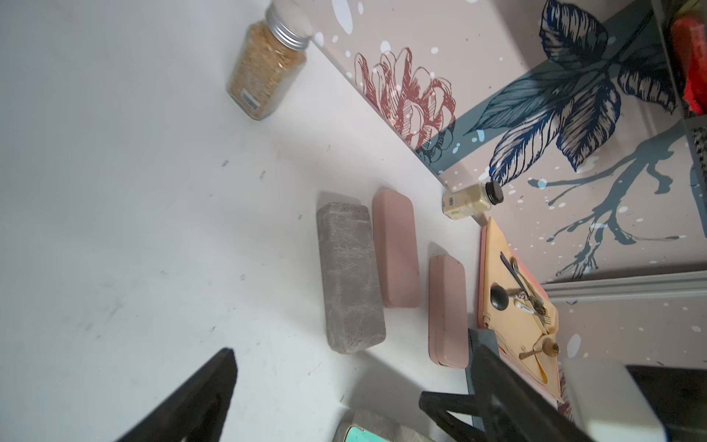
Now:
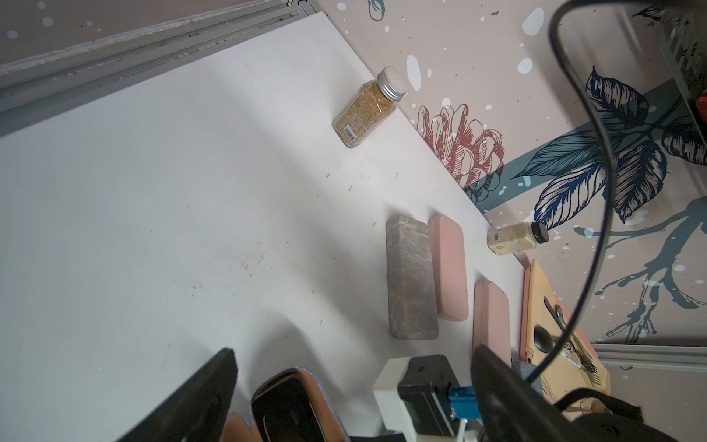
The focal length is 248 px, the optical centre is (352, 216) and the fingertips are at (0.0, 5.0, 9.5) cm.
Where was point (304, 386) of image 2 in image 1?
out of view
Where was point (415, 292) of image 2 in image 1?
[354, 295]
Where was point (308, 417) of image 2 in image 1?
out of view
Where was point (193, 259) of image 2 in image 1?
out of view
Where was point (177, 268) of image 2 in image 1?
out of view
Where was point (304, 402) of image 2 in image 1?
out of view
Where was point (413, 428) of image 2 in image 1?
out of view
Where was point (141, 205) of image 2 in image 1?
out of view
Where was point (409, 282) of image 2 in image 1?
[345, 285]
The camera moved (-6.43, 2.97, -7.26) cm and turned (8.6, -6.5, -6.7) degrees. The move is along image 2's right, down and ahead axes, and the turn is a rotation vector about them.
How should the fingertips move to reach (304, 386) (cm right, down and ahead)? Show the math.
In image 1: out of view, so can't triangulate
Estimated depth ~ 17.2 cm
Right of the camera ~ -3.3 cm
Down from the camera ~ 11.1 cm
From the fingertips = (right, down, depth) - fingertips = (-3.3, 11.1, 17.2) - (0.0, 5.0, 9.5) = (-3.3, 6.1, 7.7) cm
Between the fingers? no
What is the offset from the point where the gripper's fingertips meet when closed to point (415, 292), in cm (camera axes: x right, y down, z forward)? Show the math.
In image 1: (354, 295)
Lens distortion: small
With the camera's turn undone = (354, 295) rotated by (-8.6, 6.5, 6.7) degrees = (371, 340)
Shift in y = 340 - 292 = 48 px
Pixels from centre = 340 - 216 = 124 px
Depth = (focal length * move down - pixels from centre * move ahead) / shift = (248 * 2.97 - 124 * (-7.26)) / 48 = (736.56 - (-900.24)) / 48 = 1636.8 / 48 = 34.1 cm
Right of the camera ~ 8.7 cm
Down from the camera ~ 9.8 cm
From the fingertips = (right, down, depth) - fingertips = (8.7, 9.8, 34.1) - (0.0, 5.0, 9.5) = (8.7, 4.8, 24.6) cm
Between the fingers? no
